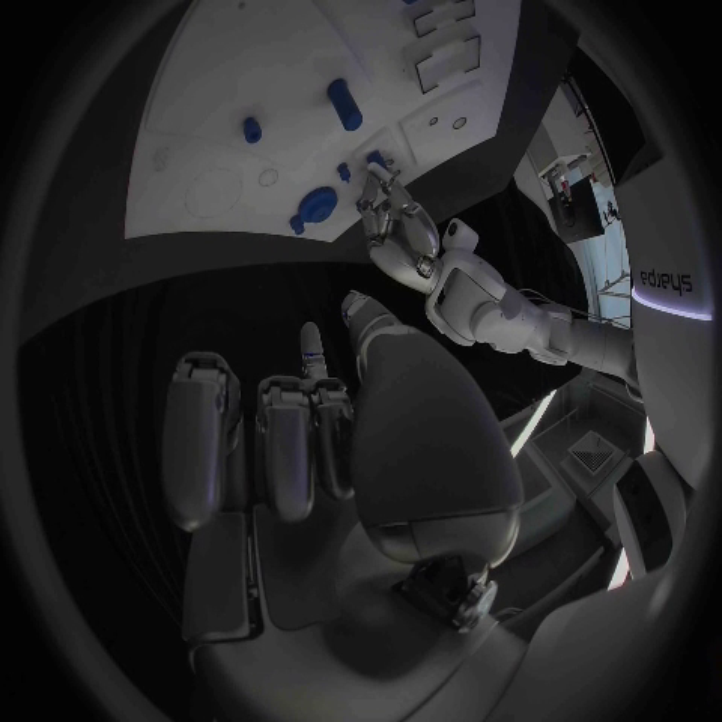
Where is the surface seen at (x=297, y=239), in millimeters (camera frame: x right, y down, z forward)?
(-119, -195, 361)

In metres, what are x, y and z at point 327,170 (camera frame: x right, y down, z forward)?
(-0.040, -0.202, 0.217)

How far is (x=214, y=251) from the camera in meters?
0.238

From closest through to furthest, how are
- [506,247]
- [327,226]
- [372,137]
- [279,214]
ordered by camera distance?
1. [372,137]
2. [279,214]
3. [327,226]
4. [506,247]

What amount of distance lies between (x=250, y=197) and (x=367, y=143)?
0.153m

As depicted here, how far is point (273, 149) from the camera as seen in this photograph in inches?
5.29

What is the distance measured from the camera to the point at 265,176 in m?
0.174

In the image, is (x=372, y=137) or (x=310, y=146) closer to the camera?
(x=310, y=146)

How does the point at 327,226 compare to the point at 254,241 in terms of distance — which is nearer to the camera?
the point at 254,241

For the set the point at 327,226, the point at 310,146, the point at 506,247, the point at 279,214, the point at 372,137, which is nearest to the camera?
the point at 310,146

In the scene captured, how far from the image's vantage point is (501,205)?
952 millimetres

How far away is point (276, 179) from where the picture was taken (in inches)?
7.35

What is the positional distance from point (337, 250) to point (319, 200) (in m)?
0.286

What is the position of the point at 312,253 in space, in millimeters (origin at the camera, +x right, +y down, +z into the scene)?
(-112, -216, 463)

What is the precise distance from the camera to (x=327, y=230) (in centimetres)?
38.2

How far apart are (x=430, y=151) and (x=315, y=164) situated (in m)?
0.188

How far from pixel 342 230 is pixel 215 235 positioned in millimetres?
275

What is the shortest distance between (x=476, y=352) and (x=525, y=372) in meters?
0.396

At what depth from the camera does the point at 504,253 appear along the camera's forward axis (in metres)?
0.997

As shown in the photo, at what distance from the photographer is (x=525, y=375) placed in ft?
3.378

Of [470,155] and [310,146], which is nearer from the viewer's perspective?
[310,146]

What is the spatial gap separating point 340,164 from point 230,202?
144 millimetres

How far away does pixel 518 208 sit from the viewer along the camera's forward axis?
930 mm
